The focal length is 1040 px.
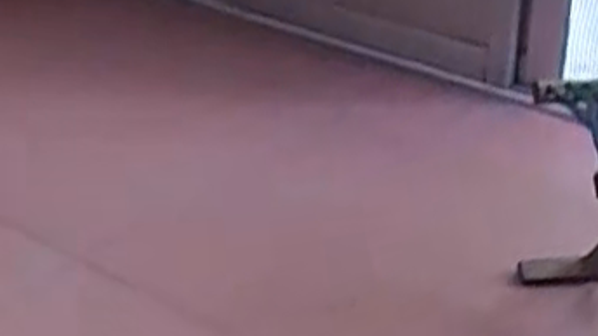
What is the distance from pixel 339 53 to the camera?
1794mm

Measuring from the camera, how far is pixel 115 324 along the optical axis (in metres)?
1.382

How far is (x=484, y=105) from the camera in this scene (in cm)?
176.7

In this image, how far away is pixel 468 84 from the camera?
5.842ft

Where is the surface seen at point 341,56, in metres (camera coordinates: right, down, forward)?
(0.074, -0.192, 1.794)

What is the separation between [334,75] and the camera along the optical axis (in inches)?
71.23

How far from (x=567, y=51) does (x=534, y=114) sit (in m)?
0.411

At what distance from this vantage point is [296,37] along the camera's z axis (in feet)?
5.855

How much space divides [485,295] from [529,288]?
61 millimetres

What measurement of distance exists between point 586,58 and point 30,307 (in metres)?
1.293

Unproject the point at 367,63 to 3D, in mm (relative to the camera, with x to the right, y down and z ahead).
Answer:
(120, -182, 1809)

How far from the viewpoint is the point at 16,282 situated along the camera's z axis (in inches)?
54.83

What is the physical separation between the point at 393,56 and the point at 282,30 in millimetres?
198

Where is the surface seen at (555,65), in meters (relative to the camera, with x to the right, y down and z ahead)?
(0.533, -0.214, 2.122)

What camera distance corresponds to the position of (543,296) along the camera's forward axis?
1.313 m

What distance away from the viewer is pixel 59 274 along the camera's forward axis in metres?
1.391
